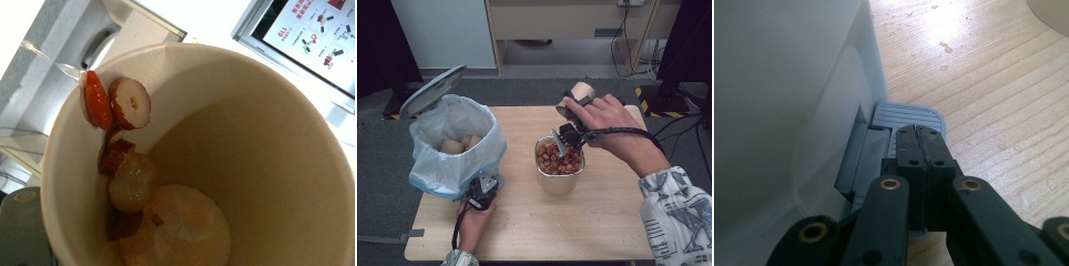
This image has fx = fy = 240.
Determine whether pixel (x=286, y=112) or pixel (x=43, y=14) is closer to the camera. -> pixel (x=286, y=112)
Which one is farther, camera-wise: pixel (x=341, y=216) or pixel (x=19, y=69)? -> pixel (x=19, y=69)
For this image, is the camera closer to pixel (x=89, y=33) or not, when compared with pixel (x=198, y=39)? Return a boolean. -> false
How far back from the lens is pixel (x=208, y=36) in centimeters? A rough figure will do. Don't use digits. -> one hundred thirty-eight centimetres
